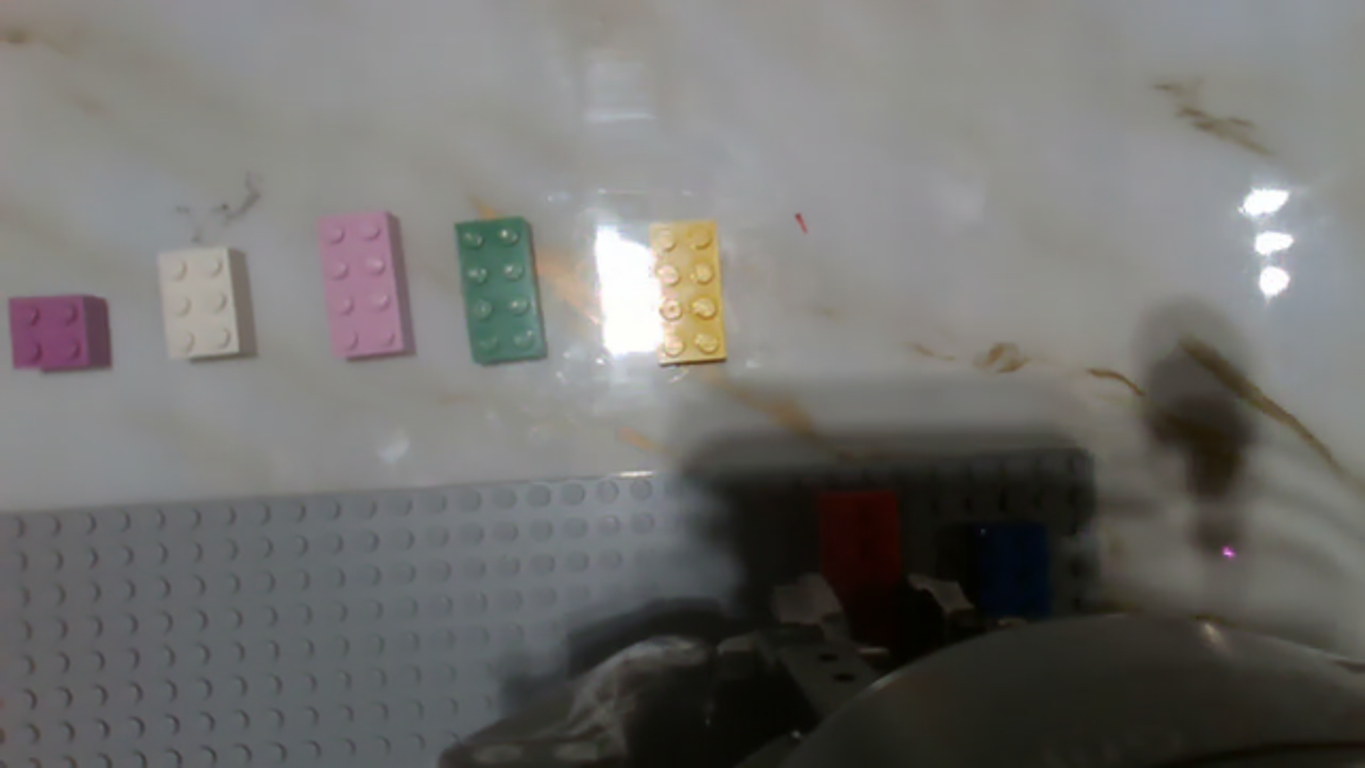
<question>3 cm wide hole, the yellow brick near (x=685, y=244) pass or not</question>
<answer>yes</answer>
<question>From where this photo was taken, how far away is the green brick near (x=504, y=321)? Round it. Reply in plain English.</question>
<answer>Relative to the camera, the green brick near (x=504, y=321) sits at a depth of 22 cm.</answer>
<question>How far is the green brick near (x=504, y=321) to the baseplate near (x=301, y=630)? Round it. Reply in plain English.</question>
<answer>Measured in 3D, the distance from the green brick near (x=504, y=321) to the baseplate near (x=301, y=630) is 9 cm.</answer>
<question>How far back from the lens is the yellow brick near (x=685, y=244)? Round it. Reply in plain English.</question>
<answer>From the lens, the yellow brick near (x=685, y=244) is about 22 cm away.</answer>
